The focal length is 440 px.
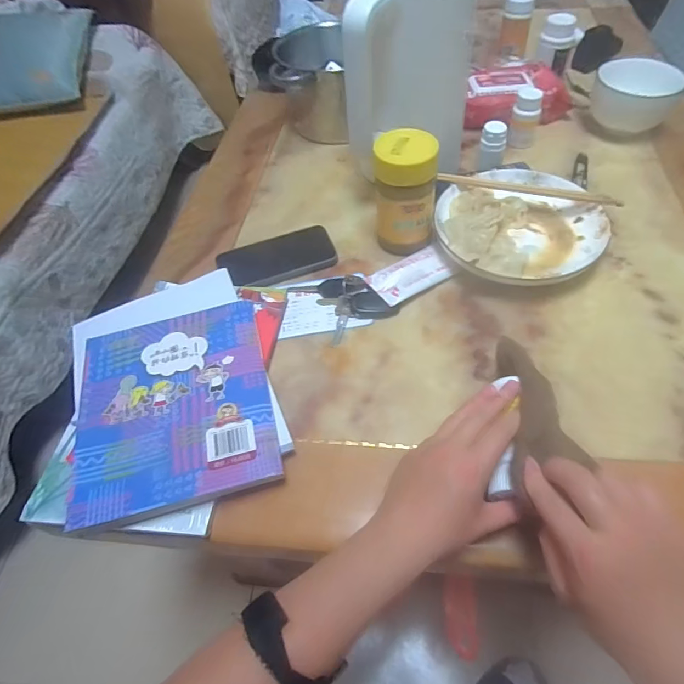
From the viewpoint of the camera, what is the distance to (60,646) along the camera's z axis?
0.889 meters

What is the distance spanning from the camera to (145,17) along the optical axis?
1319 mm

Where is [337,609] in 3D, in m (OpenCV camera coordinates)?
(-0.002, 0.169, 0.261)

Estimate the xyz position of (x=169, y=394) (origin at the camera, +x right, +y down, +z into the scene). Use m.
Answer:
(-0.162, 0.053, 0.428)

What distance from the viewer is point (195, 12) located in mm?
1385

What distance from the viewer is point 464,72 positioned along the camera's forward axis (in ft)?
1.850

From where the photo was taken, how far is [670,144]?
669 mm

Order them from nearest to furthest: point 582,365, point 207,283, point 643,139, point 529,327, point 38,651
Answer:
1. point 582,365
2. point 529,327
3. point 207,283
4. point 643,139
5. point 38,651

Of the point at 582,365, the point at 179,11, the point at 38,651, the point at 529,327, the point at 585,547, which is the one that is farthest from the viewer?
the point at 179,11

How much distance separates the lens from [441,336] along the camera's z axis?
485 millimetres

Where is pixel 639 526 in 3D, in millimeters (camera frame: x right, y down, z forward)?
(179, 111, 239)

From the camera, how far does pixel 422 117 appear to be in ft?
1.913

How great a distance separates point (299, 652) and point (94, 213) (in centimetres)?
105.8

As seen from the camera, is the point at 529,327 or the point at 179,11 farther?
the point at 179,11

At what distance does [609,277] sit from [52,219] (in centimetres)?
99.5

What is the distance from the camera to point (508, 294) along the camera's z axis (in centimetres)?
51.1

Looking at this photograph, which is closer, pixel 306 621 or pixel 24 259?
pixel 306 621

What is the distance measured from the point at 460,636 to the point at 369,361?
1.182 ft

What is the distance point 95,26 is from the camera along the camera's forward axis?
50.12 inches

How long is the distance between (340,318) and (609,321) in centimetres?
29.9

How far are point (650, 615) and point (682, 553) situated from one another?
43 millimetres

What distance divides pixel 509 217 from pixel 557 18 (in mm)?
411

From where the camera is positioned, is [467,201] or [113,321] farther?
[467,201]
